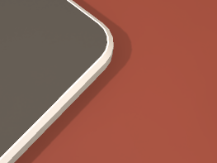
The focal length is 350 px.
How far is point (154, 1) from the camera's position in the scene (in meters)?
0.125

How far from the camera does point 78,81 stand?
0.103 m

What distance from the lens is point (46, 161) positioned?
0.102 metres

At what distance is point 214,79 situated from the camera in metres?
0.114

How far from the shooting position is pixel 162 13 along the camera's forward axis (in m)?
0.123

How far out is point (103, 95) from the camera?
111 millimetres

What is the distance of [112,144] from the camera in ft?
0.344

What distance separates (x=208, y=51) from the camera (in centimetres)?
11.8
